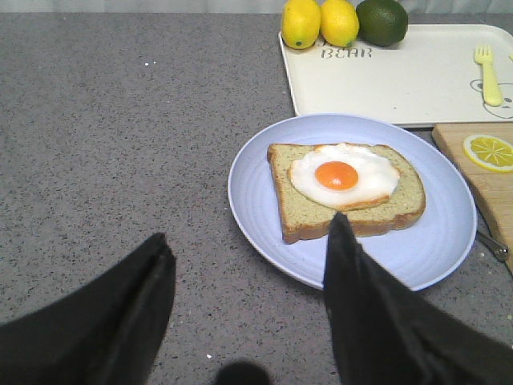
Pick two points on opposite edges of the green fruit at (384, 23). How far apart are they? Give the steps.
Physical size ≈ 6.9 cm
Edge pixels: (360, 23), (407, 23)
Size in pixels = 407 - 360 = 47 px
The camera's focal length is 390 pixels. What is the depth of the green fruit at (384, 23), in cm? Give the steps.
Distance from the camera = focal length * physical size / size in pixels = 390 * 6.9 / 47 = 57.3 cm
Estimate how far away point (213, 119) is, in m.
0.490
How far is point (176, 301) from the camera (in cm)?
31.6
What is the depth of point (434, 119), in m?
0.494
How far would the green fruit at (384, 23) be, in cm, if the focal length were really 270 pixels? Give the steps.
Distance from the camera = focal length * physical size / size in pixels = 270 * 6.9 / 47 = 39.6 cm
